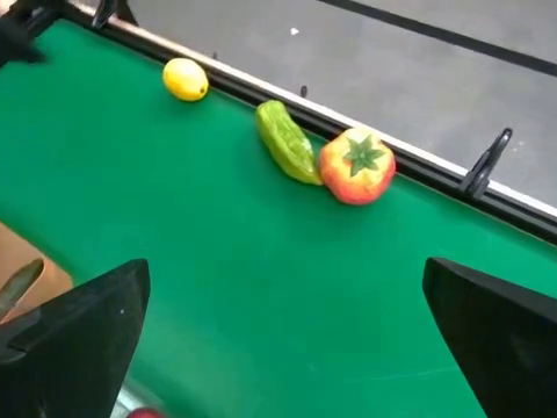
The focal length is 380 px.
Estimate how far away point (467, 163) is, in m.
1.40
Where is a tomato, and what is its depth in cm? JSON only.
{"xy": [355, 165], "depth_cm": 39.0}
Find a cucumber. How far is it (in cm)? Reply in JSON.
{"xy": [287, 141], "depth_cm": 43.5}
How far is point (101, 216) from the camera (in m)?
0.47
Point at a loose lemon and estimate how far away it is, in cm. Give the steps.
Location: (186, 79)
Edges: (163, 80), (208, 80)
Size in the image = 208 - 163 = 45 px
Physical size ~ 6.1 cm
Distance from the camera = focal length * physical size / size in the image = 380 * 6.1 / 45 = 51.5 cm
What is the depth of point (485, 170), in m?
0.40
